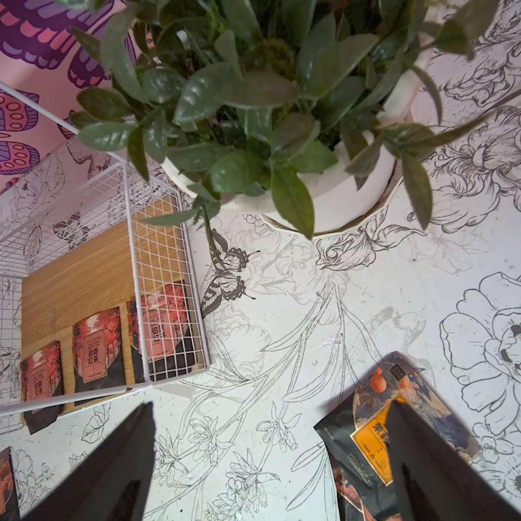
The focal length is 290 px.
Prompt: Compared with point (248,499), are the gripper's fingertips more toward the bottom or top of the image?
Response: top

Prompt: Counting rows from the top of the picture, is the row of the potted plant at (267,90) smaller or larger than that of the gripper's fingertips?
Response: smaller

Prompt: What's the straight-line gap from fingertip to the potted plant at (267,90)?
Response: 101 millimetres

